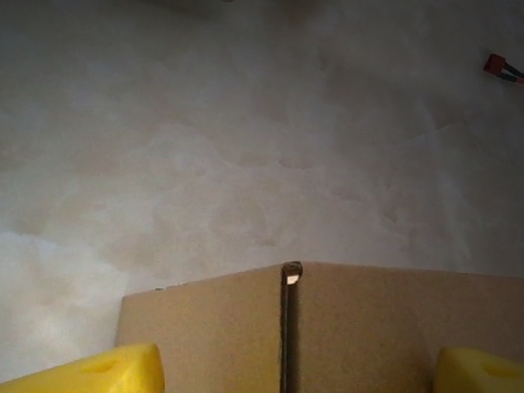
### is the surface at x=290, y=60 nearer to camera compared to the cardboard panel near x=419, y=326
no

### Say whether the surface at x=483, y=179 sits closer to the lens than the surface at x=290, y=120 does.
no

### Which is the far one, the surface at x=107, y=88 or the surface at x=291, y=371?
The surface at x=107, y=88 is more distant.

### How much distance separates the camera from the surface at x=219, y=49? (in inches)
Looks like 9.6 inches.

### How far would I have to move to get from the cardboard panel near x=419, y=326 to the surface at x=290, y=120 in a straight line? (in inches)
~6.9 inches

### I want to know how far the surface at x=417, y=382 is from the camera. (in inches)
Close to 3.7 inches.

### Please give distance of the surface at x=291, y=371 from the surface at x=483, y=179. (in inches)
My estimate is 11.3 inches.

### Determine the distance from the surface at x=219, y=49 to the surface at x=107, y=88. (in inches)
Around 2.4 inches.

